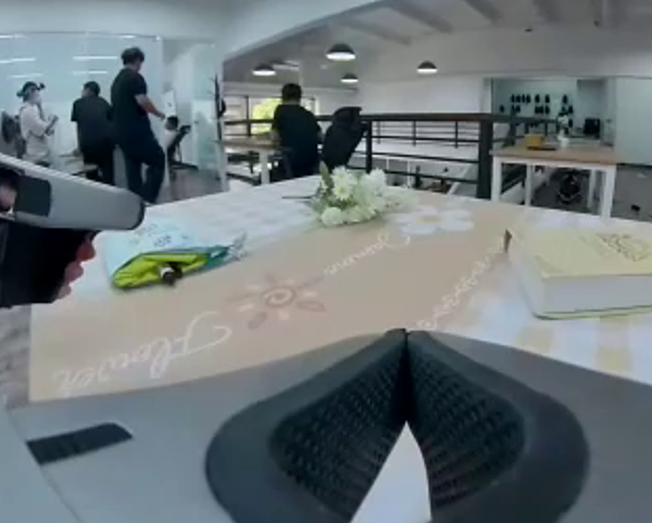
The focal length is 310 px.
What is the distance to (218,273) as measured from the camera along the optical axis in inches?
17.42

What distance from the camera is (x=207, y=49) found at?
4152 millimetres

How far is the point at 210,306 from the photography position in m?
0.37

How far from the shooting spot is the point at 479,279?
1.175 feet

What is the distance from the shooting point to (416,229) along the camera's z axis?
53.2 centimetres

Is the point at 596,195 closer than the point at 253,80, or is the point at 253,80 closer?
the point at 596,195

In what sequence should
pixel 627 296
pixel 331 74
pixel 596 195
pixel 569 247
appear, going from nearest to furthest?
pixel 627 296 < pixel 569 247 < pixel 596 195 < pixel 331 74

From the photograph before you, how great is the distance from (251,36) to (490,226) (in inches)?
176.73

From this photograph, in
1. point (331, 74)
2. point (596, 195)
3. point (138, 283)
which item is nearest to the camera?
point (138, 283)

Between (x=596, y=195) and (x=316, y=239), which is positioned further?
(x=596, y=195)

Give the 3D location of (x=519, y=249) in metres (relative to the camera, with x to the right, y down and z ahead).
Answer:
(0.230, -0.005, 0.337)

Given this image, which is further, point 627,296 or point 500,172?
point 500,172

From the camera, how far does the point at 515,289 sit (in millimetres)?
327

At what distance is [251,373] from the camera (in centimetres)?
27.1

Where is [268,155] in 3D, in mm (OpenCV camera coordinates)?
(-541, -916, 2765)

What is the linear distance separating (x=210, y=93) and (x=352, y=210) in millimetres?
4887

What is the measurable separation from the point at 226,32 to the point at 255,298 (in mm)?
5284

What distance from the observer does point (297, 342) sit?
303 millimetres

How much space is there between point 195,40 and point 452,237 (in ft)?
17.02

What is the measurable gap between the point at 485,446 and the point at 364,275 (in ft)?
1.09

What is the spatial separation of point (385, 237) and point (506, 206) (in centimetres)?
30.6

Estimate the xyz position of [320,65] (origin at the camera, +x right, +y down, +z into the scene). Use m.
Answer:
(-0.206, -2.940, 4.274)

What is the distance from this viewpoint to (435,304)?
1.084 ft
